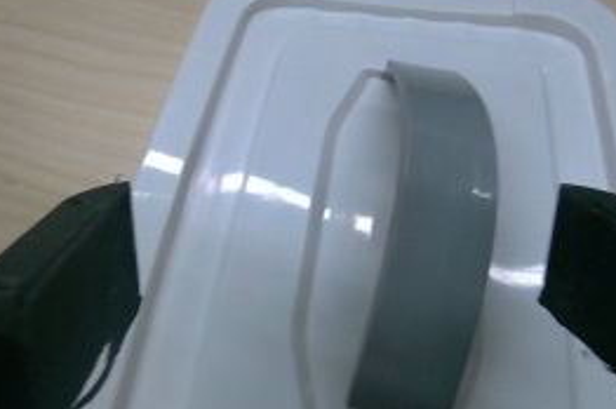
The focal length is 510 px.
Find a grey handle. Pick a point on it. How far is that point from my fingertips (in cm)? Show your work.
Where the fingertips would meet: at (335, 203), depth ≈ 11.2 cm
Grey handle: at (429, 245), depth ≈ 11.7 cm
Ahead = object depth - fingertip depth = 11.7 - 11.2 = 0.5 cm
Right of the fingertips ≈ 2.2 cm
Down from the fingertips ≈ 1.0 cm
Total distance = √(ahead² + right² + down²) = √(0.5² + 2.2² + 1.0²) = 2.5 cm
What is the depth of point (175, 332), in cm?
15.5
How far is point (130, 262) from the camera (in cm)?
9.0
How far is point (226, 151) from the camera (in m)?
0.181
